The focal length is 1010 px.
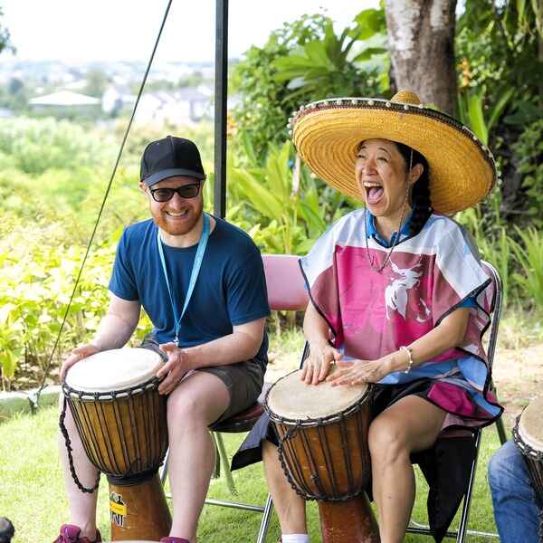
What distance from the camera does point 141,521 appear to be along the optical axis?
3.32 meters

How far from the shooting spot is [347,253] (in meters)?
3.42

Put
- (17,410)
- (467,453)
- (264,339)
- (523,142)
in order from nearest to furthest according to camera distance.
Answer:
(467,453)
(264,339)
(17,410)
(523,142)

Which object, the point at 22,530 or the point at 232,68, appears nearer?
the point at 22,530

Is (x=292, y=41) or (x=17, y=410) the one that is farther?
(x=292, y=41)

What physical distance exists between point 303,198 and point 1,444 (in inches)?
127

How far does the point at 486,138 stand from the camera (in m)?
7.18

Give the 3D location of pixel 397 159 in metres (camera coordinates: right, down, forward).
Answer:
(0.42, -0.37, 3.32)

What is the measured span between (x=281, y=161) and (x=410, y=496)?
4.15 meters

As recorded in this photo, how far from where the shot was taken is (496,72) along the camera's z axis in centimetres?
788

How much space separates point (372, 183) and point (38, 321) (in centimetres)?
272

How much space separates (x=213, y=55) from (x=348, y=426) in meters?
2.17

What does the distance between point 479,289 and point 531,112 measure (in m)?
4.53

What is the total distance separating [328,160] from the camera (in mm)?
3623

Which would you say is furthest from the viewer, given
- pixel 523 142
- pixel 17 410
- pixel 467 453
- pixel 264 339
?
pixel 523 142

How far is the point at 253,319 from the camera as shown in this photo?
347 centimetres

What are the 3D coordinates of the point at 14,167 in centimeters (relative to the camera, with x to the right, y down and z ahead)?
(-187, -75, 733)

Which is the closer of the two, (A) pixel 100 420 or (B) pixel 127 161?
(A) pixel 100 420

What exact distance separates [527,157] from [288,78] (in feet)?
6.26

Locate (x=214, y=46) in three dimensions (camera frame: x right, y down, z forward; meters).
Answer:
(-0.25, -0.98, 4.41)

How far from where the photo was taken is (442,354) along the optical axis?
3.24 metres

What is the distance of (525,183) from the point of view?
7480 millimetres

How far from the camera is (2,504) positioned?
4125 millimetres
